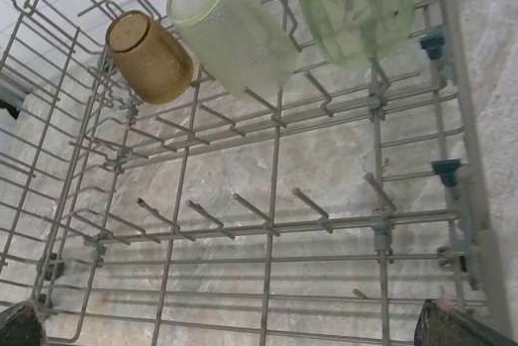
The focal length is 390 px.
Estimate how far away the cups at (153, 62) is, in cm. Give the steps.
Actual size ≈ 9.7 cm
Opposite edges: (119, 16), (178, 96)
Size in the image = √((178 - 119)² + (96 - 16)²) = 99 px
Depth = focal length · actual size / size in the image = 390 · 9.7 / 99 = 38.2 cm
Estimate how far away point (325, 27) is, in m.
0.299
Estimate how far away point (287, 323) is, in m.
0.318
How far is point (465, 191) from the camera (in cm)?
20.5
